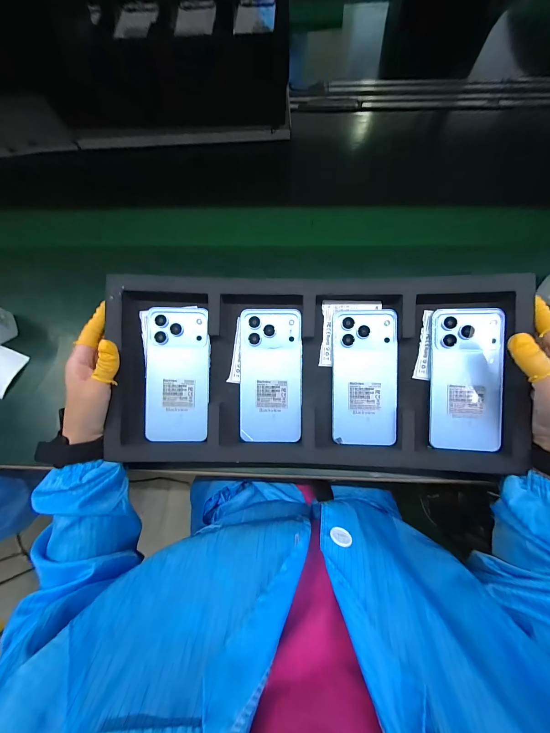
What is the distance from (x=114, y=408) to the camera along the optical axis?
30.7 centimetres

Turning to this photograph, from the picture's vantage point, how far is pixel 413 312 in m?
0.301

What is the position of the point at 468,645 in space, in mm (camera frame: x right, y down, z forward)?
(141, 204, 192)

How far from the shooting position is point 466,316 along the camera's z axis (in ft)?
0.983

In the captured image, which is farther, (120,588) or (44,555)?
(44,555)

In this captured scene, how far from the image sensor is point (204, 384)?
326 millimetres

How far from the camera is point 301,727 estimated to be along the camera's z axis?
0.143 meters

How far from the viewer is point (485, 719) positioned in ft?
0.508

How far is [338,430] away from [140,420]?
0.796ft

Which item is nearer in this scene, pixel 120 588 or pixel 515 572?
pixel 120 588

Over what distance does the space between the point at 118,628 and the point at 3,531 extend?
27.52 inches

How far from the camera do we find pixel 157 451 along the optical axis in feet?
1.061

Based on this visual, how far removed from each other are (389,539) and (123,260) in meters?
0.679

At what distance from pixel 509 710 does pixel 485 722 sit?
19 millimetres

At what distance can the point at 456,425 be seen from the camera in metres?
0.306

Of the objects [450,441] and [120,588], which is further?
[450,441]

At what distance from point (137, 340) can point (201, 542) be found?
0.237m

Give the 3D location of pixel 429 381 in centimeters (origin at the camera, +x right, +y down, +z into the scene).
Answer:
(18.5, 1.8, 31.6)

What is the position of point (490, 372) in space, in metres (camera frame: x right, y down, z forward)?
(0.245, 0.007, 0.300)

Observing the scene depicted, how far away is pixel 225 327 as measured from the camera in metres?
0.332

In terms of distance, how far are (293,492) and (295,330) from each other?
0.286m
